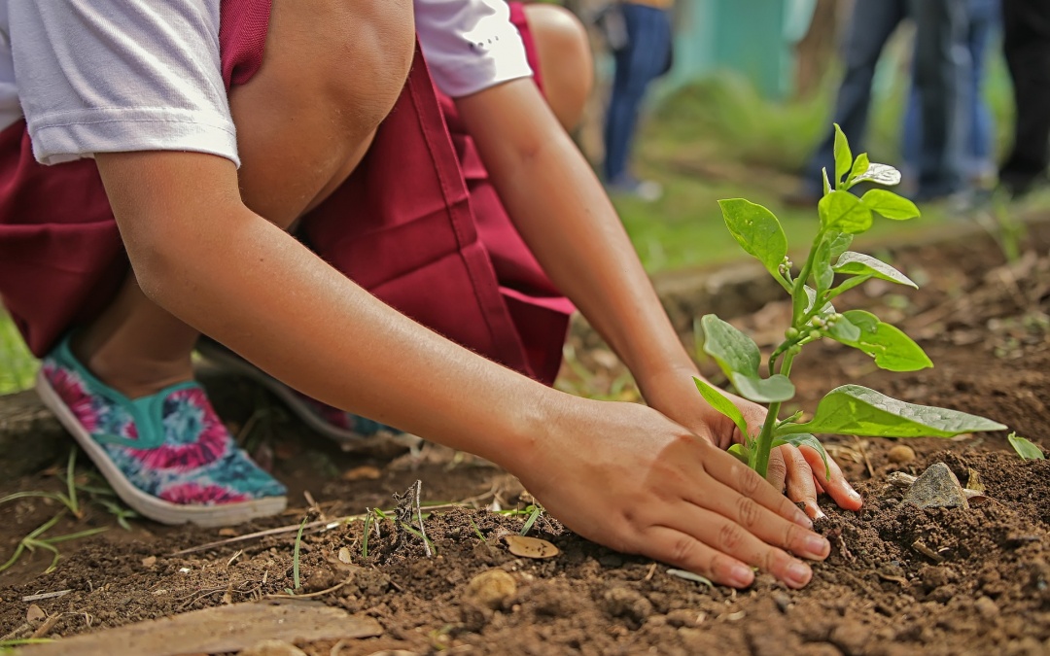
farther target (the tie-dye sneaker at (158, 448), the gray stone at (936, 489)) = The tie-dye sneaker
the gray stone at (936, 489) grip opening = 3.0 centimetres
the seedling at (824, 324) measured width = 15.6 centimetres
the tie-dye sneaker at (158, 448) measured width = 9.1 centimetres
